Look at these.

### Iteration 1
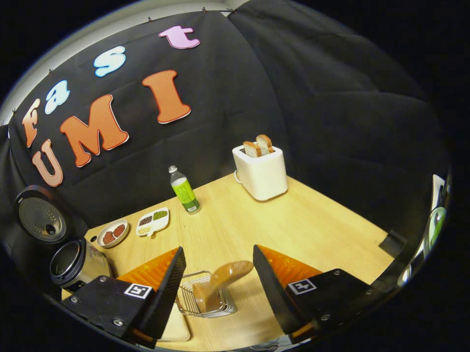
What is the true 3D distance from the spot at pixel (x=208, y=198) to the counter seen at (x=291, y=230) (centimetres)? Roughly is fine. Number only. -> 38
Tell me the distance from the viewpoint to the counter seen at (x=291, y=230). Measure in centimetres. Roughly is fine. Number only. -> 36
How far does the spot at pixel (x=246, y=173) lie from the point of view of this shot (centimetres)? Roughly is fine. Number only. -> 50

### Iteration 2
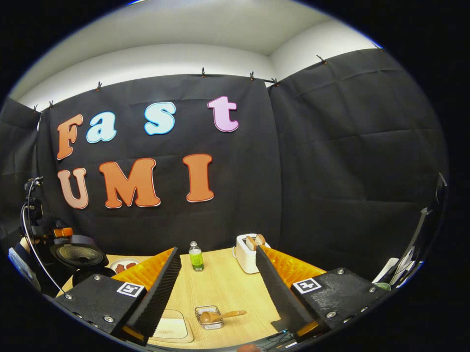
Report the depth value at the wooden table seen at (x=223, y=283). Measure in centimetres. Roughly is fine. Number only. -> 55
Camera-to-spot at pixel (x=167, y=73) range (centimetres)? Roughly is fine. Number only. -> 81
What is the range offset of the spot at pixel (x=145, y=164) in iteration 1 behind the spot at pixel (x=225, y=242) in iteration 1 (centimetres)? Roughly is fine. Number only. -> 28
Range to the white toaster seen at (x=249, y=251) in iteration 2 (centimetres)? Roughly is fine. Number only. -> 60
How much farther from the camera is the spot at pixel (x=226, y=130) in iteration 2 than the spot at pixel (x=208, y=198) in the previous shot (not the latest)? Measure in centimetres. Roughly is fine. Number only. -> 27
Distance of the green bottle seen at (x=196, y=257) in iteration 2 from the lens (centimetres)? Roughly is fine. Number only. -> 63
